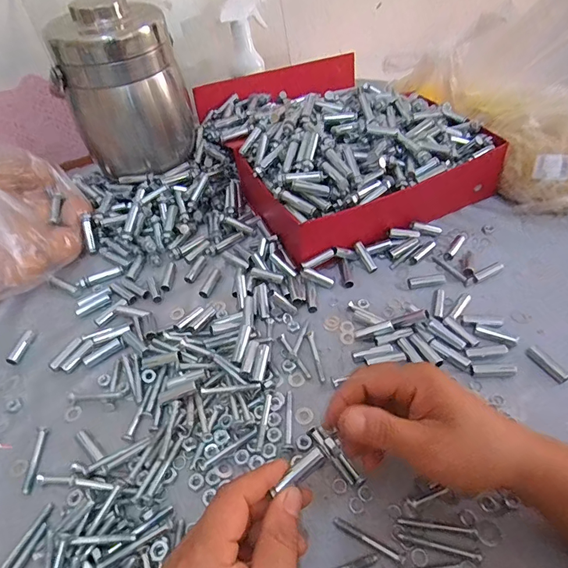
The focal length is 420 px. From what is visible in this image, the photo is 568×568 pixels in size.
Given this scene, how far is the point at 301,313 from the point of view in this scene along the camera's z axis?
46.3cm

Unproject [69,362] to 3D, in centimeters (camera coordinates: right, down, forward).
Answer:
(-22.1, 8.1, 43.5)

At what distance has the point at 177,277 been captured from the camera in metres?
0.510

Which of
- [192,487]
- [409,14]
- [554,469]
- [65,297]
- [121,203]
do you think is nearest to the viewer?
[554,469]

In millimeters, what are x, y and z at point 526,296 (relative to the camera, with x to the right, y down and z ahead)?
(261, 13, 456)

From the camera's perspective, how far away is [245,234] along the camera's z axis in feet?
1.822

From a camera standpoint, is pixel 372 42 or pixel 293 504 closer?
pixel 293 504

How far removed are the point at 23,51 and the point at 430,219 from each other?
63.1 centimetres

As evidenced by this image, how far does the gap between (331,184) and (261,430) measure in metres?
0.271

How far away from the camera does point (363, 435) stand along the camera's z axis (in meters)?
0.264

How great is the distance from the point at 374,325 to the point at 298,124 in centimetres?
26.9

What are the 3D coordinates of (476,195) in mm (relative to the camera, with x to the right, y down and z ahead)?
(257, -117, 562)

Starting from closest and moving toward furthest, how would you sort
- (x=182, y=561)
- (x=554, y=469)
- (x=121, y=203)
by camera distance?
(x=182, y=561)
(x=554, y=469)
(x=121, y=203)

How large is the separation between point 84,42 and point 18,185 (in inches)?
7.98

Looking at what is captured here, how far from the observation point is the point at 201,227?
571 millimetres

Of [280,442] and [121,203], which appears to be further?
[121,203]

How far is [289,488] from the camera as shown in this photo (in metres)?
0.271

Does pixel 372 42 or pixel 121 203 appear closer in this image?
pixel 121 203

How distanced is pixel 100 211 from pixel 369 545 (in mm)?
500

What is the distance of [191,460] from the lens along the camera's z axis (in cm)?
36.2

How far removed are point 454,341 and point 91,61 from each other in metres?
0.531

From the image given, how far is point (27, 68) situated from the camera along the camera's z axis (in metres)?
0.636

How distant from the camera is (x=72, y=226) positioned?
546 millimetres
